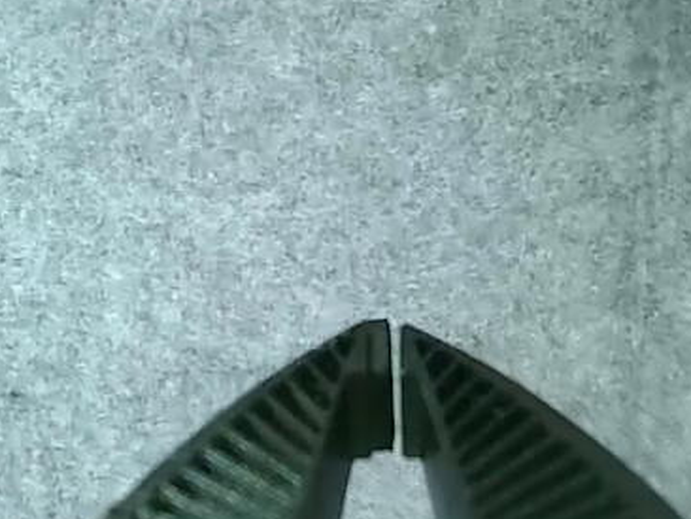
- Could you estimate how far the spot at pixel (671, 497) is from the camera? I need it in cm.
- 25 centimeters
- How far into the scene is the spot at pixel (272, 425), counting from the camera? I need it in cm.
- 11 centimeters
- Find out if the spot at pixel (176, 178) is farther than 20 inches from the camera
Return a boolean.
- false
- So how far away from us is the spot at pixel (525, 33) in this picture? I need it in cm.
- 24 centimeters
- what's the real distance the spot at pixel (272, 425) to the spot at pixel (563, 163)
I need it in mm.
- 156 millimeters
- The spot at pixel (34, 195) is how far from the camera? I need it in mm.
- 315 millimeters
